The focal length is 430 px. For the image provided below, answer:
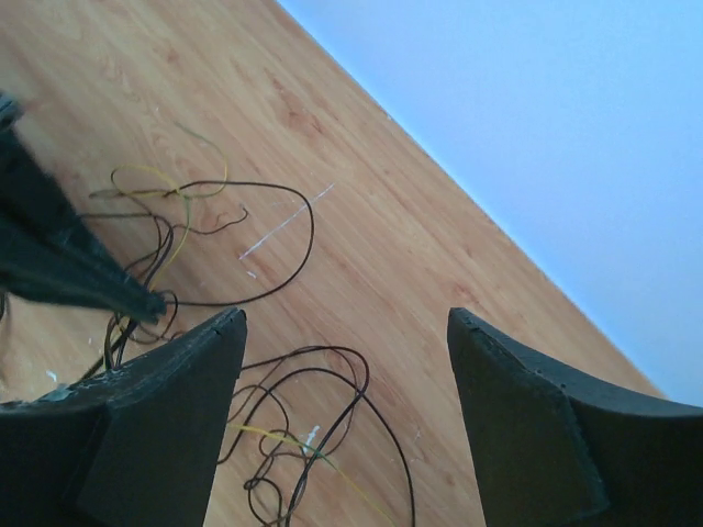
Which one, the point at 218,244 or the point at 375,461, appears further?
the point at 218,244

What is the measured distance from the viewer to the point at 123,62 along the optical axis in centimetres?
48.0

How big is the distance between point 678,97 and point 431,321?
1.150ft

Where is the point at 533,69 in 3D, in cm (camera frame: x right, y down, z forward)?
(22.5, -23.2, 51.5)

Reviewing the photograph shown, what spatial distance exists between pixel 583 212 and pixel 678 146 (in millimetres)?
120

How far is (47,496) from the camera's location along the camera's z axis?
2.27 inches

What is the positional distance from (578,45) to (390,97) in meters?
0.260

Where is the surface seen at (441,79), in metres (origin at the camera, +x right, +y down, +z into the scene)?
(0.128, -0.251, 0.589)

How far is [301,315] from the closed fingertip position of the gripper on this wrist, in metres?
0.260

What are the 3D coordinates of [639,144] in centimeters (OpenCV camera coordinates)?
(33.2, -13.2, 48.1)

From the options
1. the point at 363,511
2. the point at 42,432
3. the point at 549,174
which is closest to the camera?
the point at 42,432

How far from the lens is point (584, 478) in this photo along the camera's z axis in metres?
0.063

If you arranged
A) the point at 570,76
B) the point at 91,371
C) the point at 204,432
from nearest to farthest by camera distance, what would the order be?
1. the point at 204,432
2. the point at 91,371
3. the point at 570,76

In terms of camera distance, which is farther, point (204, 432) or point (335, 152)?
point (335, 152)

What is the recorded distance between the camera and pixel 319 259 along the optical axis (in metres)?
0.447

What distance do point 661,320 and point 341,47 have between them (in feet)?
1.948

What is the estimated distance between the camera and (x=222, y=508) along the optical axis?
297mm

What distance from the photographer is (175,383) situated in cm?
9.1

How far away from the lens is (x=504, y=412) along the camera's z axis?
97 millimetres

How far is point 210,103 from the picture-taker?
0.502m

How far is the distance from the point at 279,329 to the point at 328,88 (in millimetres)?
389

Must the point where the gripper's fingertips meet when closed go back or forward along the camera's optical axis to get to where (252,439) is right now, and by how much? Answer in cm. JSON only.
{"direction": "forward", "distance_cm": 18.0}

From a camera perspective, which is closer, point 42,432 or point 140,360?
point 42,432

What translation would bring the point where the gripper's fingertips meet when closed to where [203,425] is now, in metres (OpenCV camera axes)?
(-0.031, 0.023, -0.040)

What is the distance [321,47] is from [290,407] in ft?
1.811

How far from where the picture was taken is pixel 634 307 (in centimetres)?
55.4

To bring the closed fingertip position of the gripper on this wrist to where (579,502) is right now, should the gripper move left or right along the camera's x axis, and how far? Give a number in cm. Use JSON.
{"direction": "right", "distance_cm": 4.3}
